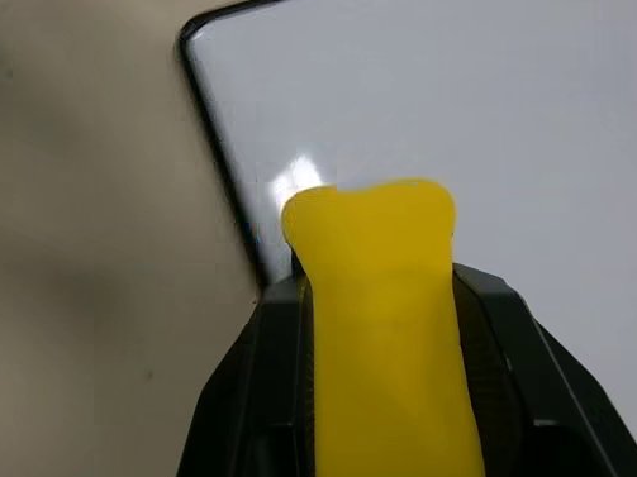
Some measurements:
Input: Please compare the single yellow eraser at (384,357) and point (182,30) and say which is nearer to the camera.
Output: The single yellow eraser at (384,357)
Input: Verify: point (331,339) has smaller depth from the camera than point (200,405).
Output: Nope
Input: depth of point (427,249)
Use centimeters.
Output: Approx. 9.5 centimetres
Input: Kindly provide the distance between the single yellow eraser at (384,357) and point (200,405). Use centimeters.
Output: Approx. 3.2 centimetres
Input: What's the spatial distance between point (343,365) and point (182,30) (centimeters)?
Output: Approx. 9.4 centimetres
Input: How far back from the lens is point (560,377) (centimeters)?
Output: Approx. 6.5 centimetres
